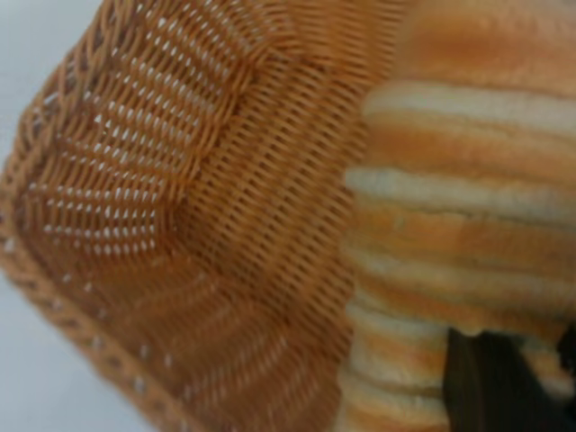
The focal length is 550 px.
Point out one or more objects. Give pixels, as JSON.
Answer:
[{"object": "striped bread", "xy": [468, 225]}]

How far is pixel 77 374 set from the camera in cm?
32.6

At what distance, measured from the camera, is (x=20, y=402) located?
0.335 meters

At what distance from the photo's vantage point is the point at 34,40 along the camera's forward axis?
1.235ft

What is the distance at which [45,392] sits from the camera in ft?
1.084

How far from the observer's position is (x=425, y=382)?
10.3cm
